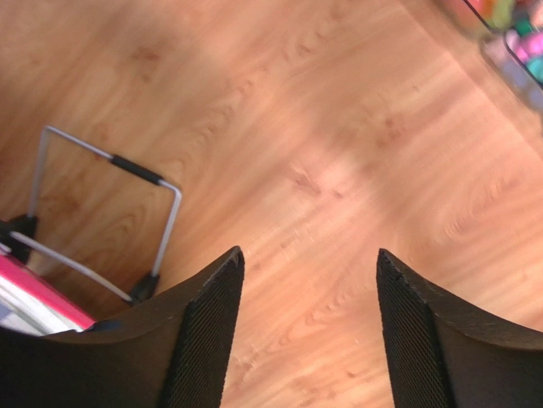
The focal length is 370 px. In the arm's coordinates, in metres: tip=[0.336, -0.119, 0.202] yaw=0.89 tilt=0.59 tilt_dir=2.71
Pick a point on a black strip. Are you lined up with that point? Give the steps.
Black strip: at (118, 160)
Spot straight below the gripper: (346, 164)
Offset right in the picture ≈ -0.221 m
Offset up in the picture ≈ -0.002 m
Picture right, in the arm's axes = (cos(yaw), sin(yaw)) = (cos(0.89), sin(0.89)) = (0.629, 0.777)
Picture up, in the arm's axes = (-sin(yaw), cos(yaw)) = (-0.777, 0.629)
Move = offset right × picture right + offset up × picture up = -0.221 × (0.629, 0.777) + (-0.002) × (-0.777, 0.629) = (-0.137, -0.173) m
Goal = tip + move = (0.336, -0.119) + (-0.137, -0.173) = (0.199, -0.292) m
Distance to move = √((-0.137)² + (-0.173)²) = 0.221 m
Lined up (within 0.02 m)? 0.221 ≥ 0.02, so no
